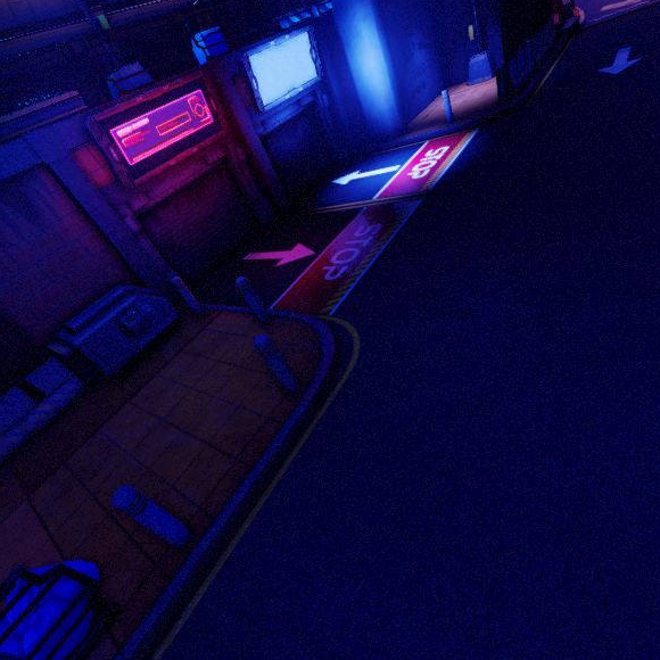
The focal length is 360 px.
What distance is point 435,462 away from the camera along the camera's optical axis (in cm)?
404

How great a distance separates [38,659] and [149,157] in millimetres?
9409

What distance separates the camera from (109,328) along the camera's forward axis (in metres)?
7.54

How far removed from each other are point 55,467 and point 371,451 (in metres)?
5.77

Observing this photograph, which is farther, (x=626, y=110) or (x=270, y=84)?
(x=270, y=84)

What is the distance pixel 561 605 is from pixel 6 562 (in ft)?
22.3

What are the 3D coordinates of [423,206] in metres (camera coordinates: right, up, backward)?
(2.35, 3.11, -9.11)

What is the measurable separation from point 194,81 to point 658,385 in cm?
1146

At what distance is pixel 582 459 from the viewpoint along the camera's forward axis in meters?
3.52

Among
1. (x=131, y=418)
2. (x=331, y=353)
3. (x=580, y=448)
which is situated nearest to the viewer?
(x=580, y=448)

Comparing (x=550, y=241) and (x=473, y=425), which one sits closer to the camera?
(x=473, y=425)

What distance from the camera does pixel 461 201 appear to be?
851 centimetres

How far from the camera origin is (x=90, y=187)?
8167mm

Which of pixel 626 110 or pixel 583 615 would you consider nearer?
pixel 583 615

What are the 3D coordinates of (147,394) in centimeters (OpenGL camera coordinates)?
(-355, -124, -706)

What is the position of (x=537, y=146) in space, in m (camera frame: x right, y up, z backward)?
(5.26, 4.67, -9.21)

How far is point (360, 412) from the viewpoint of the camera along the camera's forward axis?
4969 mm

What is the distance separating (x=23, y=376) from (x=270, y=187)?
28.1 ft

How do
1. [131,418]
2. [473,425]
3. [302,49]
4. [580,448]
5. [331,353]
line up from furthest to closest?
1. [302,49]
2. [131,418]
3. [331,353]
4. [473,425]
5. [580,448]

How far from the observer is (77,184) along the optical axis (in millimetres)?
7979

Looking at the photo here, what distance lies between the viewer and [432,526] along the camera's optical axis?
3.57 metres

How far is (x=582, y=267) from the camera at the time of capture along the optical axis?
5409 mm

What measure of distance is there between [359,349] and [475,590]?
11.4 ft
